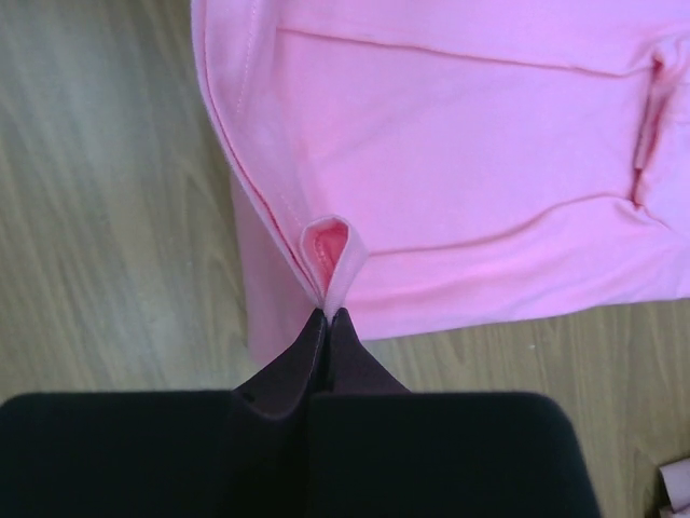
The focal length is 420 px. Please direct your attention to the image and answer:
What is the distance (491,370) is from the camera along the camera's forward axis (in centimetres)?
28.8

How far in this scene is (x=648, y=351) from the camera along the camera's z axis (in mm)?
319

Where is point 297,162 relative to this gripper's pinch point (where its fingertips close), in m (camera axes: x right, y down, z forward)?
(-0.022, -0.074, 0.083)

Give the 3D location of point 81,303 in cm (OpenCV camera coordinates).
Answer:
(-14.1, 2.2, 22.2)

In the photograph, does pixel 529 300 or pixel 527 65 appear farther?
pixel 529 300

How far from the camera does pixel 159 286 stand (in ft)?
0.753

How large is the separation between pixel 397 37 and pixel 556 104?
4.44 inches

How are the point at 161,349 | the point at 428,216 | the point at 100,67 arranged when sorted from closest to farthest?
1. the point at 100,67
2. the point at 161,349
3. the point at 428,216

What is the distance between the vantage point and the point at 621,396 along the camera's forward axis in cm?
32.0

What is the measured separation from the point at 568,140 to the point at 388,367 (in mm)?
188

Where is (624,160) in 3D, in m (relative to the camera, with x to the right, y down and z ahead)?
(0.189, -0.069, 0.286)

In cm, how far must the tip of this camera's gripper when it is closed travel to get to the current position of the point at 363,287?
10.5

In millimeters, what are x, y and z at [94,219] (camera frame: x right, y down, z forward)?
(-131, -22, 217)

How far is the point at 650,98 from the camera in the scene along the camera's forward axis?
0.283 metres

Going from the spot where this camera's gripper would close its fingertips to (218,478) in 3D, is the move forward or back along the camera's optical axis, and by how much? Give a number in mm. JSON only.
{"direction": "back", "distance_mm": 115}

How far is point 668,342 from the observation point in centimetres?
32.3

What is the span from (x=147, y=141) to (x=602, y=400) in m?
0.353

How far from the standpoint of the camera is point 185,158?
0.222 metres

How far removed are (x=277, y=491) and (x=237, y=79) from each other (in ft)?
0.532

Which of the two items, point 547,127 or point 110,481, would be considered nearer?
point 110,481

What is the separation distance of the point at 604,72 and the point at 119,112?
0.293 metres

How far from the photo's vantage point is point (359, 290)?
0.828ft

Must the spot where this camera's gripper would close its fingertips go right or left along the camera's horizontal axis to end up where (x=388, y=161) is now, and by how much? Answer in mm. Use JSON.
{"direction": "right", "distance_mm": 30}

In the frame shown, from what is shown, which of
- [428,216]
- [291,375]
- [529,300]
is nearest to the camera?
[291,375]

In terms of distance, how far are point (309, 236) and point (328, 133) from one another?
0.379ft

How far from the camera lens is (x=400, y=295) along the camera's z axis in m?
0.258

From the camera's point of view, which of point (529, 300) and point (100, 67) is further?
point (529, 300)
